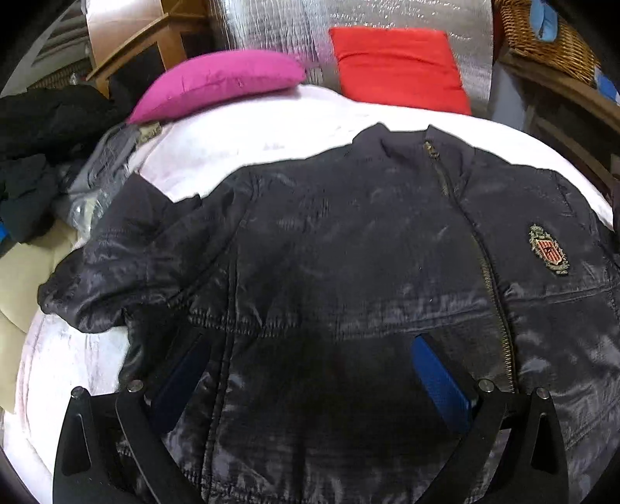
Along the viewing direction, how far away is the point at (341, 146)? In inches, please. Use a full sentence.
As far as I can tell, the point at (341, 146) is 11.2 inches from the camera.

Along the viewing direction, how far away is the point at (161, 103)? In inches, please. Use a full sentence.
As far as I can tell, the point at (161, 103) is 14.2 inches from the camera.

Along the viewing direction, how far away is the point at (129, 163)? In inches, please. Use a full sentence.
As far as I can tell, the point at (129, 163) is 15.3 inches from the camera.

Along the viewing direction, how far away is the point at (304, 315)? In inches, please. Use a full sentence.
As far as I can tell, the point at (304, 315) is 5.9 inches from the camera.

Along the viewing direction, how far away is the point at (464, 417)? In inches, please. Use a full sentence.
As far as I can tell, the point at (464, 417) is 2.1 inches from the camera.

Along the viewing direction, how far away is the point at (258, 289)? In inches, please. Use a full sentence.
As far as I can tell, the point at (258, 289) is 6.4 inches from the camera.

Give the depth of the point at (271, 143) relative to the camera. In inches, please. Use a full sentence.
Relative to the camera, the point at (271, 143) sits at a depth of 15.9 inches.

